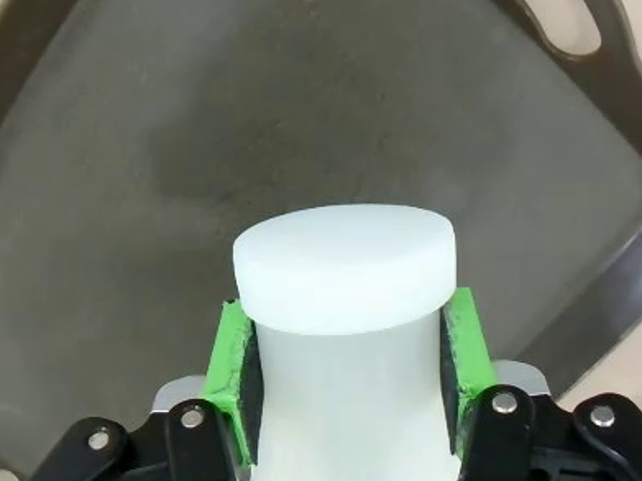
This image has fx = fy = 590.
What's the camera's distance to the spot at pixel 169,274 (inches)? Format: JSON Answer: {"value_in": 10.1}
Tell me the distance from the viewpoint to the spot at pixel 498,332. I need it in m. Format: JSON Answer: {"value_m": 0.268}
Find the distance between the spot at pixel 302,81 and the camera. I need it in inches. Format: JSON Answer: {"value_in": 8.7}
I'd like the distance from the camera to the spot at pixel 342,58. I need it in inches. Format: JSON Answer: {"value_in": 8.6}
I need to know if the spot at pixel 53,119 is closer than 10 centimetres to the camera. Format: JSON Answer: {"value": false}
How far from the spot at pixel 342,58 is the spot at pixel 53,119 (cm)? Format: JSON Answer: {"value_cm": 12.2}
